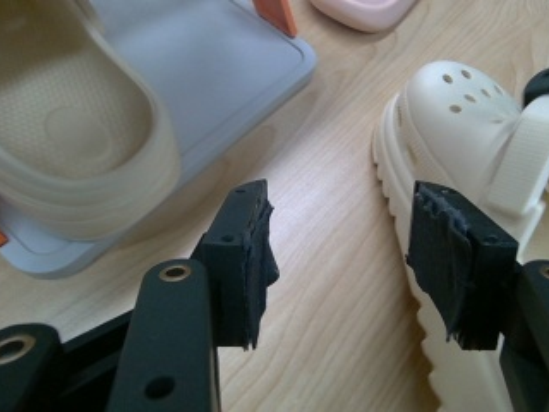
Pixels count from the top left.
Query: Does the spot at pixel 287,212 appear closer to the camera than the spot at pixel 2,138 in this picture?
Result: No
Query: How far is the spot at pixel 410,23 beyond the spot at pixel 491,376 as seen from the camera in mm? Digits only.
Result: 194
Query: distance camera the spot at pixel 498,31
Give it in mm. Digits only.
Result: 356
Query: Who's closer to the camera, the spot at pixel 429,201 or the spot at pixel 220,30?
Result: spot at pixel 429,201
